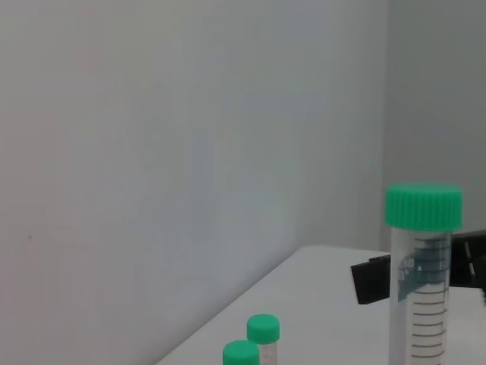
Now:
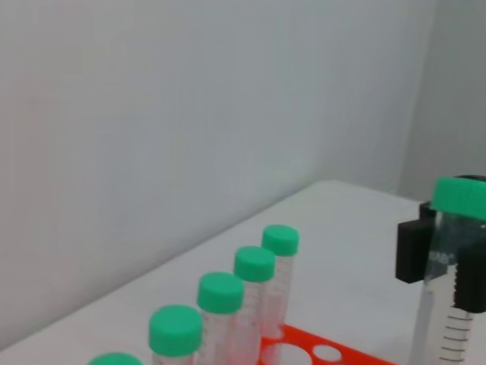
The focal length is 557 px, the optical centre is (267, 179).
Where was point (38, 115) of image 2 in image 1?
[31, 244]
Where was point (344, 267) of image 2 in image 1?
[331, 335]
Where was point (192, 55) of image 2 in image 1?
[162, 162]
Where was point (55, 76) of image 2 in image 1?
[42, 207]
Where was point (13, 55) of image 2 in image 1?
[3, 197]
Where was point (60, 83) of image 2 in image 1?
[47, 213]
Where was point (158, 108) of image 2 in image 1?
[137, 215]
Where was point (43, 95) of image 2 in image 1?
[33, 226]
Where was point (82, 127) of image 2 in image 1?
[70, 247]
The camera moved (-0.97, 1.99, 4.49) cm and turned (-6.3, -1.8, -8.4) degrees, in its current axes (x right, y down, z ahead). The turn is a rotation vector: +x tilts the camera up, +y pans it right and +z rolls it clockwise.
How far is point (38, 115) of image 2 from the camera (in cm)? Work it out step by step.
In image 1: (31, 244)
Lens distortion: small
With the camera's turn undone = (31, 244) rotated by (6.3, 1.8, 8.4) degrees = (50, 149)
Disparity in y = 149 - 115 = 34 px
Pixels from centre = 149 - 179 = -30 px
Depth = (focal length · move down - pixels from centre · move ahead) / disparity = (557 · 1.99 - (-30) · 4.49) / 34 = (1108.43 - (-134.7)) / 34 = 1243.13 / 34 = 36.6 cm
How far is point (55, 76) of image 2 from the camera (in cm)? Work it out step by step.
In image 1: (42, 207)
Lens distortion: small
With the camera's turn undone = (42, 207) rotated by (6.3, 1.8, 8.4) degrees = (64, 114)
Disparity in y = 114 - 76 = 38 px
Pixels from centre = 114 - 179 = -65 px
Depth = (focal length · move down - pixels from centre · move ahead) / disparity = (557 · 1.99 - (-65) · 4.49) / 38 = (1108.43 - (-291.85)) / 38 = 1400.28 / 38 = 36.8 cm
